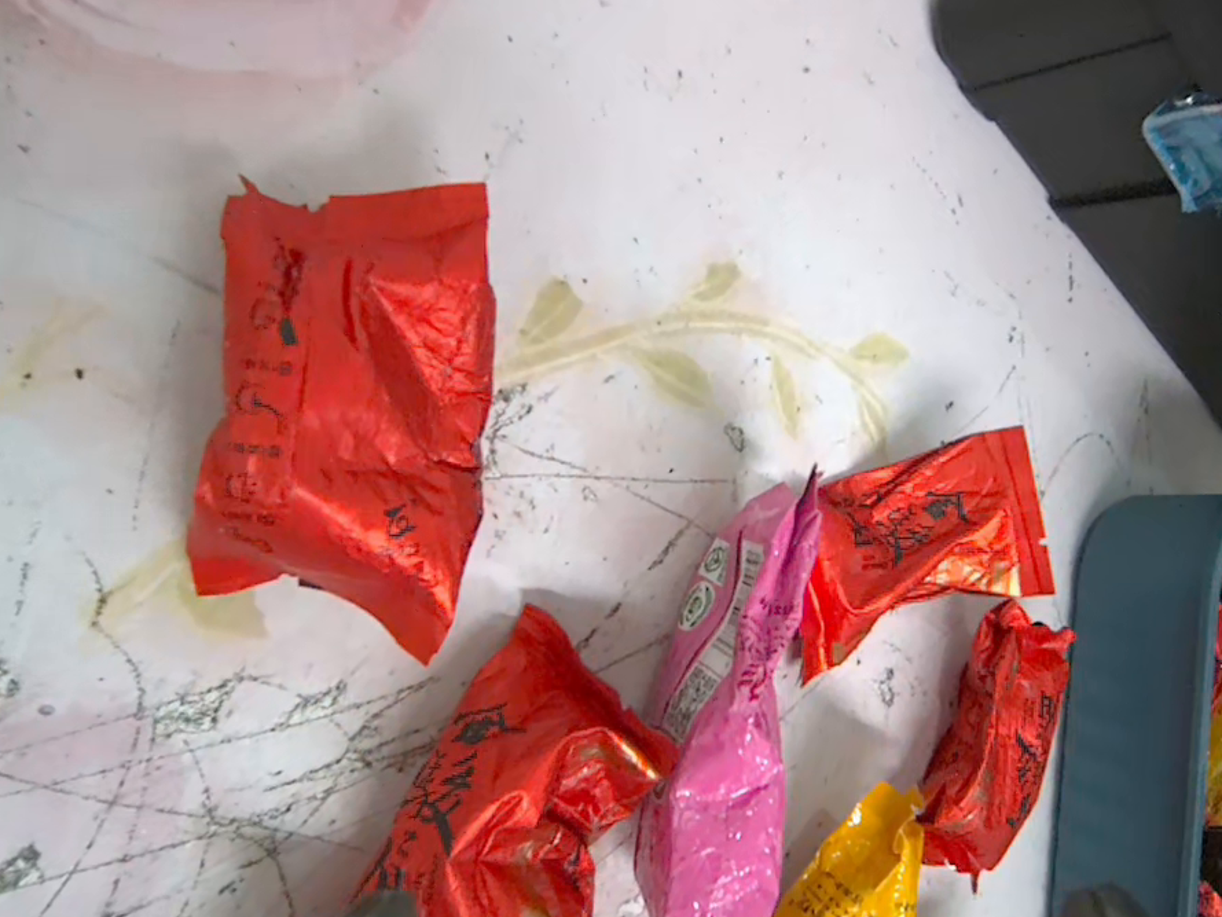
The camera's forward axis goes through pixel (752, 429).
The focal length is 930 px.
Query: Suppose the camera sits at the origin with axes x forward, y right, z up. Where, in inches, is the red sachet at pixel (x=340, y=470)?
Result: (7.1, -3.1, -0.4)
